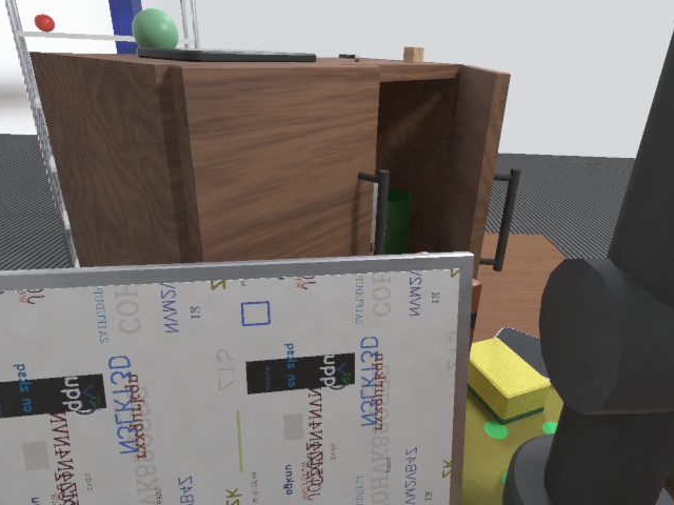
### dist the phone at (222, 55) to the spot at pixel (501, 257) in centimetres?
Roughly 36.7 cm.

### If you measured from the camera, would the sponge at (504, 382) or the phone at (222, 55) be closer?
The phone.

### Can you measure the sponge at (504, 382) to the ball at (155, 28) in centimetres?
Roughly 46.9 cm.

